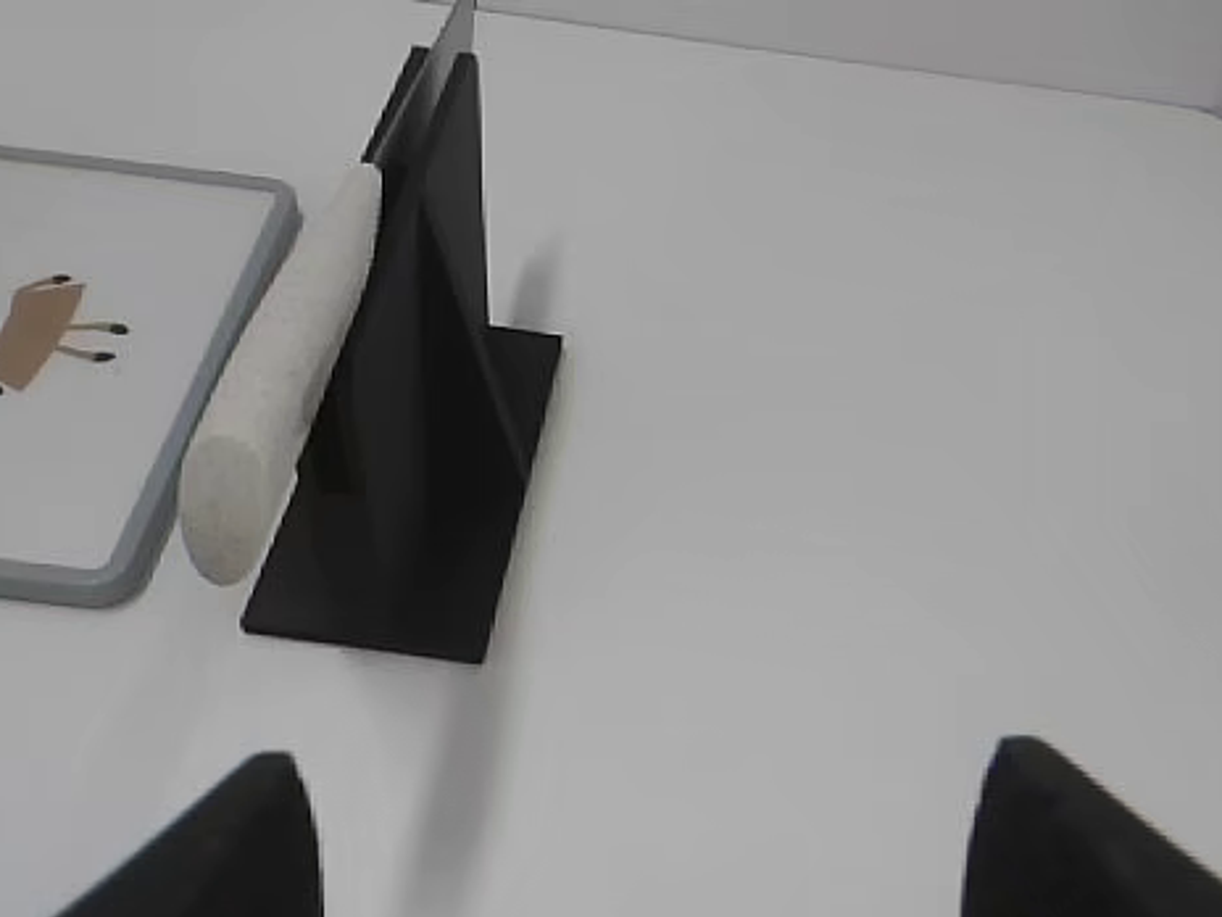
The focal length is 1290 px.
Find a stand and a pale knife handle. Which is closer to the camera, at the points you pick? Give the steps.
Stand: at (388, 559), depth ≈ 39.1 cm
Pale knife handle: at (254, 428), depth ≈ 26.4 cm
Comparison: 26.4 < 39.1
Closer: pale knife handle
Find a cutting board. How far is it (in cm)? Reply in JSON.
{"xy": [19, 370], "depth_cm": 46.7}
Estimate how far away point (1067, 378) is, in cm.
51.6
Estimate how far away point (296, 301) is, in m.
0.294
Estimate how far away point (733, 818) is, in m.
0.385
